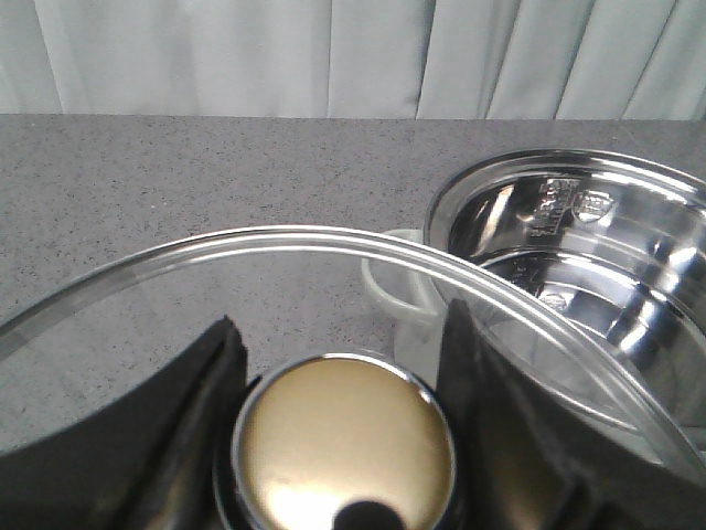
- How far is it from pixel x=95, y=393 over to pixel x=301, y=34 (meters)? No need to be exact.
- 0.44 m
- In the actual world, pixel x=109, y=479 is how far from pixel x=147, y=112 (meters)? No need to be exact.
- 0.68 m
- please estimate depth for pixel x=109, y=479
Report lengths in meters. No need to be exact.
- 0.06 m
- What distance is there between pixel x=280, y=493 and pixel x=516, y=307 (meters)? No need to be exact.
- 0.12 m
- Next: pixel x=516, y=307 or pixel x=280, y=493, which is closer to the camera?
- pixel x=280, y=493
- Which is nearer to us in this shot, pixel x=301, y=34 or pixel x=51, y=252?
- pixel x=51, y=252
